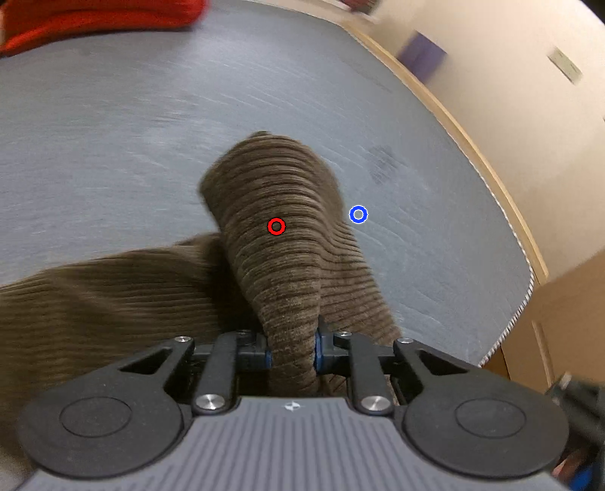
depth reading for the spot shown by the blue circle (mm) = 344
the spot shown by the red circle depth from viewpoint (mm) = 111
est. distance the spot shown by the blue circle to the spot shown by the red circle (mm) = 249
